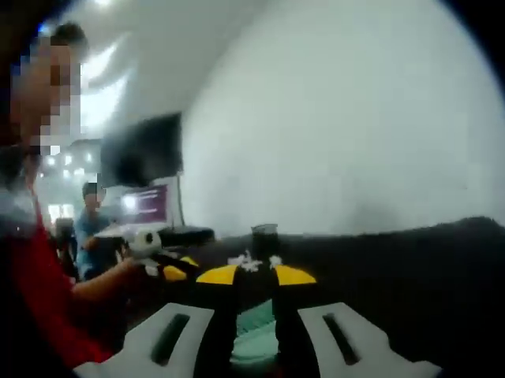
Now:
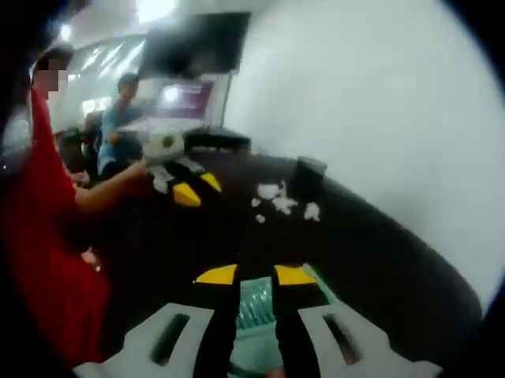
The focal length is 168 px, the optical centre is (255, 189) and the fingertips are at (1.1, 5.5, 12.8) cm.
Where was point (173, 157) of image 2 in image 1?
[155, 250]
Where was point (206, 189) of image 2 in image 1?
[188, 267]
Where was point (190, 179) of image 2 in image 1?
[173, 263]
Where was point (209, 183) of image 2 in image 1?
[189, 263]
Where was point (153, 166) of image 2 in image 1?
[141, 259]
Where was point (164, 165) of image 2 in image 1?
[150, 257]
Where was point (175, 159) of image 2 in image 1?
[157, 252]
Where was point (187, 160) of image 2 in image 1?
[166, 252]
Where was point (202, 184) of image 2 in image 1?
[184, 264]
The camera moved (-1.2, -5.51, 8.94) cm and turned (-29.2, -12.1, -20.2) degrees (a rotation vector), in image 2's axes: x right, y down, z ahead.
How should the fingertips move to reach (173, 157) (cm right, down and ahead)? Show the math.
In image 1: (155, 250)
Lens distortion: too large to triangulate
Estimated depth: about 28.0 cm
Right of the camera: about -15.0 cm
Down from the camera: about -6.0 cm
Offset = (right, down, depth) - fingertips = (-15.0, -6.0, 28.0) - (1.1, 5.5, 12.8) = (-16.1, -11.5, 15.2) cm
Between the fingers? no
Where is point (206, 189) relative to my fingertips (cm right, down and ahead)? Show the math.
In image 1: (188, 267)
Lens distortion: too large to triangulate
Estimated depth: about 25.7 cm
Right of the camera: about -7.7 cm
Down from the camera: about 0.0 cm
Offset = (right, down, depth) - fingertips = (-7.7, 0.0, 25.7) - (1.1, 5.5, 12.8) = (-8.8, -5.5, 12.9) cm
Between the fingers? no
